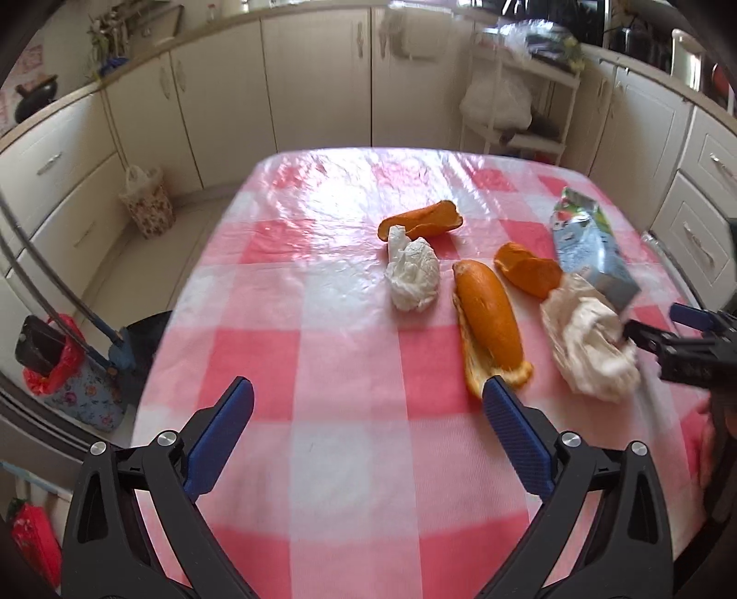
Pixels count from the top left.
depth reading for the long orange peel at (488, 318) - 13.6cm
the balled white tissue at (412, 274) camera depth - 16.9cm
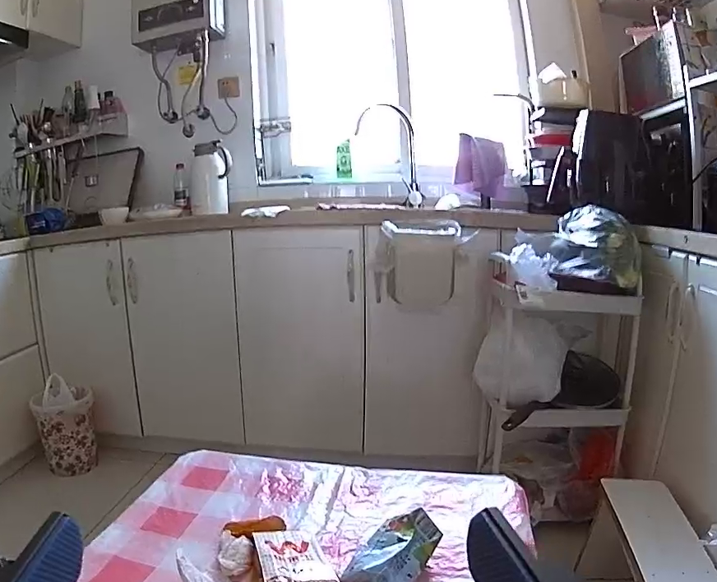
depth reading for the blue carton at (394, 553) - 43.3cm
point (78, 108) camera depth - 184.8cm
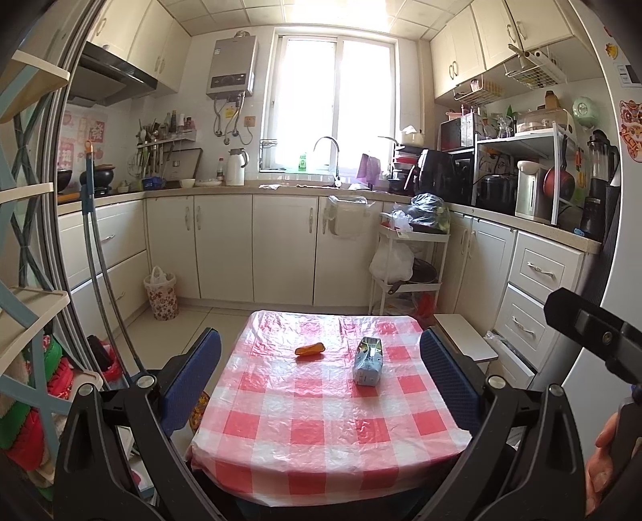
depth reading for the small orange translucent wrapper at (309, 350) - 54.2cm
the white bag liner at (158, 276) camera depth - 125.6cm
